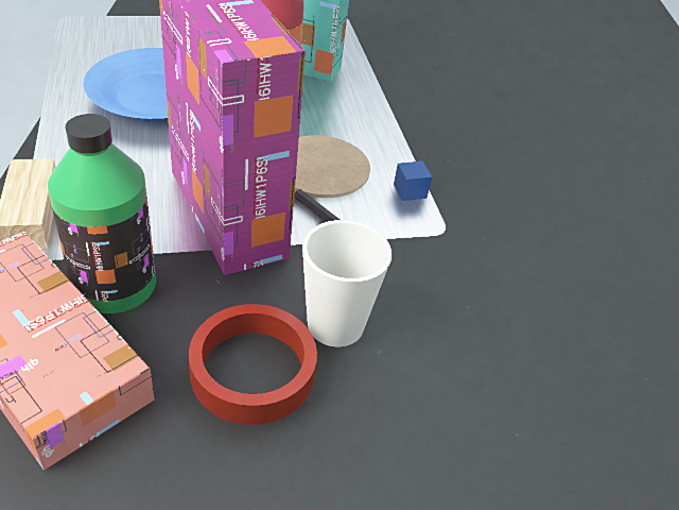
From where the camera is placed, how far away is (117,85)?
79.6 cm

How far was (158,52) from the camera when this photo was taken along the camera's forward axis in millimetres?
836

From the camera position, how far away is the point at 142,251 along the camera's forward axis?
538mm

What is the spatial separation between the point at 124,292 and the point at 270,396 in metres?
0.15

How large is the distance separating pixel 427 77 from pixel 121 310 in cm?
51.9

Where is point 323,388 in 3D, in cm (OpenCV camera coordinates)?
(-1.3, 10.1, 52.9)

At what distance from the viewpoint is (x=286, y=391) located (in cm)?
49.4

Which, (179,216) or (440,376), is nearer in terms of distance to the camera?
(440,376)

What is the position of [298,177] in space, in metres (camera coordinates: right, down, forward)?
(-0.042, -0.078, 0.707)

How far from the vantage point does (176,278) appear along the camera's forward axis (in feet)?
1.95

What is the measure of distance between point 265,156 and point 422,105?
0.36m

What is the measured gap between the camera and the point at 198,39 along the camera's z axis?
50.0 cm

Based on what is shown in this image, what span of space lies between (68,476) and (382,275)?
0.25m

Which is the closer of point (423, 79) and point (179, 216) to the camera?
point (179, 216)

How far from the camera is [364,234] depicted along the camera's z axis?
54.2 cm

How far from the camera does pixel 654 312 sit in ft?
2.05
